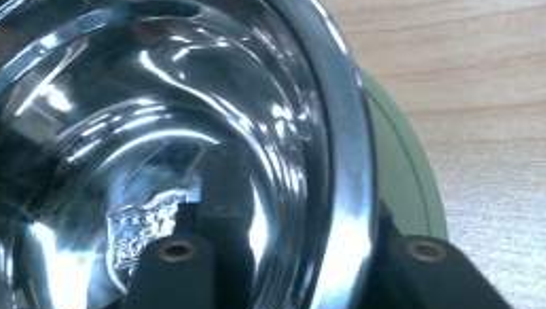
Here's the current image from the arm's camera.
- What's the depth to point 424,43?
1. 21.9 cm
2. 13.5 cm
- 2
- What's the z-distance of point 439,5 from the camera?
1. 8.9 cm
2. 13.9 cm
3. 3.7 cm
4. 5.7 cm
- 2
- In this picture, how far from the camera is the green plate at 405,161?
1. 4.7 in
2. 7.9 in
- 1
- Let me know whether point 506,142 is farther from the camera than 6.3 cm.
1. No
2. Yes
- 2
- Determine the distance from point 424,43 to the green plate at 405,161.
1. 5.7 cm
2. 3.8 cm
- 2
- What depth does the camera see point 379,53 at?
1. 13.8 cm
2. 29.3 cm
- 1
